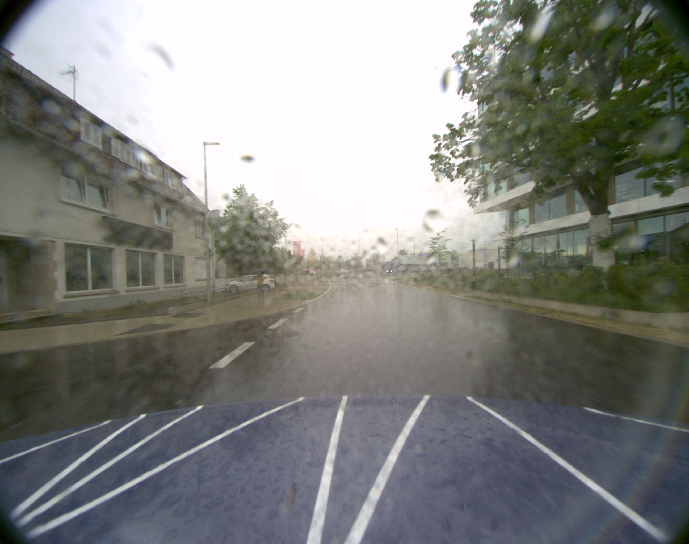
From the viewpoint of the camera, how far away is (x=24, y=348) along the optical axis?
5887 millimetres

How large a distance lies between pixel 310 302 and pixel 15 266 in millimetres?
11392

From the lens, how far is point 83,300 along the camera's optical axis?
9.82 meters

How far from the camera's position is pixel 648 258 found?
4201 centimetres

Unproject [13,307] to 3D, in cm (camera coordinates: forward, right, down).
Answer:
(846, -1164, 113)

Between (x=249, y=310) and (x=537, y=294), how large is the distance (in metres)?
12.5

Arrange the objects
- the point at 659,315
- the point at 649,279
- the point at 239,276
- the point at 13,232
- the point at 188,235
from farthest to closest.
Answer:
the point at 239,276
the point at 188,235
the point at 13,232
the point at 649,279
the point at 659,315

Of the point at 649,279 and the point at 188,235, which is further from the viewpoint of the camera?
the point at 188,235

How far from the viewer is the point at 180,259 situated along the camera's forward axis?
16543 millimetres

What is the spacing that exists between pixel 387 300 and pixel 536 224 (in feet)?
81.1

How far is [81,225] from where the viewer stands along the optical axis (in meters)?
9.81

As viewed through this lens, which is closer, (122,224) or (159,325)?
(159,325)

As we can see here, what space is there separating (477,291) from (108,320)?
60.2ft

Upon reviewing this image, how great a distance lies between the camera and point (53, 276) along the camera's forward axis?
8777 mm

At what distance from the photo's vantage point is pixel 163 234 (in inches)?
569

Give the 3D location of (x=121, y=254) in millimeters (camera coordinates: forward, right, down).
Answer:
(11615, -10787, -977)

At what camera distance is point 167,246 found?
1470 cm

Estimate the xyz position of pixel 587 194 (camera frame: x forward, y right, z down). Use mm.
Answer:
(9892, 9897, -3297)

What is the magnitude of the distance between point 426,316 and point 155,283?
14.9 meters

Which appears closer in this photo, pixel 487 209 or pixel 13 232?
pixel 13 232

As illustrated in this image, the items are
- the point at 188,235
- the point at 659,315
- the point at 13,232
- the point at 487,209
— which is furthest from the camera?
the point at 487,209

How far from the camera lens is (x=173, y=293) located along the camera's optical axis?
15.4 m

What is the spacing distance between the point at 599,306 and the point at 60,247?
18294 mm
